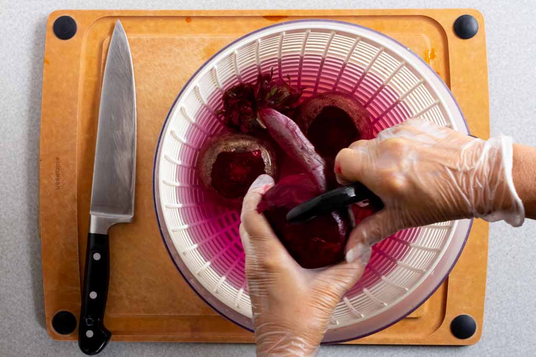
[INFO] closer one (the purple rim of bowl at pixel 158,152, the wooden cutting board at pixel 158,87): the purple rim of bowl
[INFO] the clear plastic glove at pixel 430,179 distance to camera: 43.2 cm
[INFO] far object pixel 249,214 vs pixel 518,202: pixel 249,214
